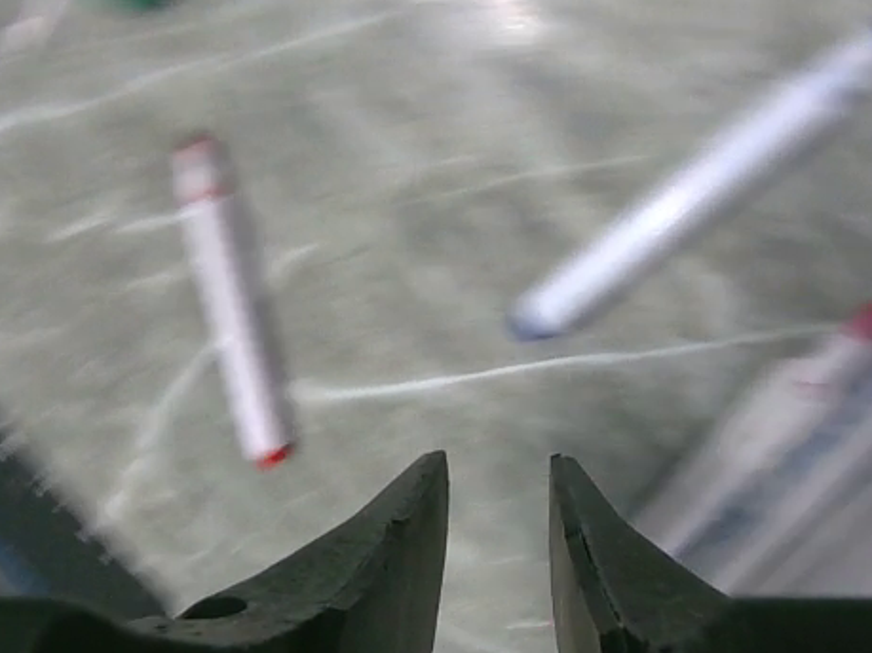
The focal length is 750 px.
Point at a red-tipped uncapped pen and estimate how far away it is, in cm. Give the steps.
Position in the image: (227, 298)
Endpoints: (189, 139), (272, 466)
Apparent size = √((272 − 189)² + (466 − 139)²) = 337 px
Physical size ≈ 8.7 cm
Depth = focal length × physical size / apparent size = 750 × 8.7 / 337 = 19.4 cm
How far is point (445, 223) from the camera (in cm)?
15.8
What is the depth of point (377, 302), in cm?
17.3
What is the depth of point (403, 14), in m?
0.140
